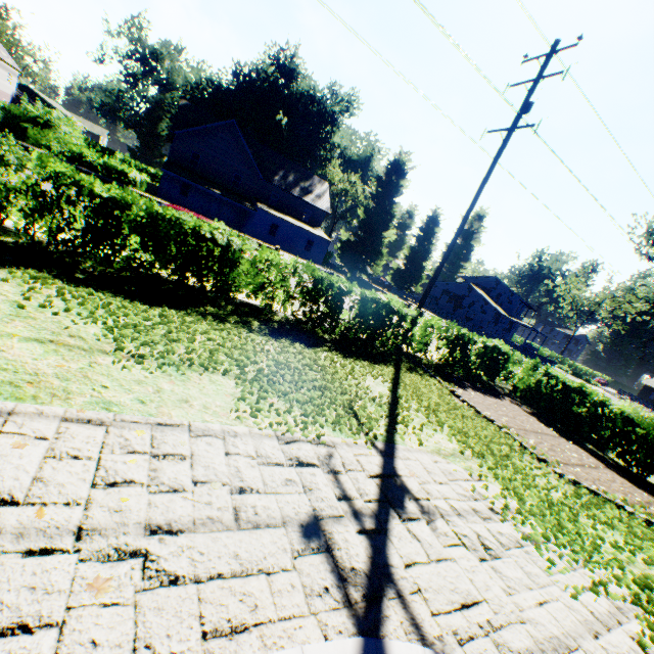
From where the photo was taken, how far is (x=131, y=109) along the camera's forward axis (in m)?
70.2

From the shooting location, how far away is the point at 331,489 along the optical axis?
3.80 meters

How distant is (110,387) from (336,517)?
2954 mm

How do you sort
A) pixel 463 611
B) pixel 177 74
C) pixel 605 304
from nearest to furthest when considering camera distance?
pixel 463 611 → pixel 177 74 → pixel 605 304

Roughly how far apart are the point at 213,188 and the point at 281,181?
1043 cm

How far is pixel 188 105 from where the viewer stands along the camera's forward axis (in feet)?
128

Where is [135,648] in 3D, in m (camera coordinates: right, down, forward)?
(-1.09, 1.83, 1.87)

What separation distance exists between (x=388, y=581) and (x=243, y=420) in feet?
7.89

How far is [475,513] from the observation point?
461 centimetres

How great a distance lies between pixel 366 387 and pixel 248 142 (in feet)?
147

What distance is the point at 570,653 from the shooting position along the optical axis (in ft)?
10.2

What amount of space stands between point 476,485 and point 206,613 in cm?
463

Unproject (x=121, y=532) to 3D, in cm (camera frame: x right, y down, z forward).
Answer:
(-151, 151, 240)

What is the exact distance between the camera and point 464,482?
530cm

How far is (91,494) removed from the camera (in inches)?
101

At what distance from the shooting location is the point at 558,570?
4172mm

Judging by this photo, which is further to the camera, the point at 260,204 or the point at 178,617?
the point at 260,204

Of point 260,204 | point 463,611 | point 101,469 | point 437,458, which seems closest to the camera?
point 101,469

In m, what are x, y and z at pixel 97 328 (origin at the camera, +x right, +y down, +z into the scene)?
(-3.45, 0.02, 4.92)

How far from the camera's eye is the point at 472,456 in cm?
645

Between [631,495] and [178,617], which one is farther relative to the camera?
[631,495]

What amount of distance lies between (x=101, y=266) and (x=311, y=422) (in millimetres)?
6153

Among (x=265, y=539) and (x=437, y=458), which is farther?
(x=437, y=458)
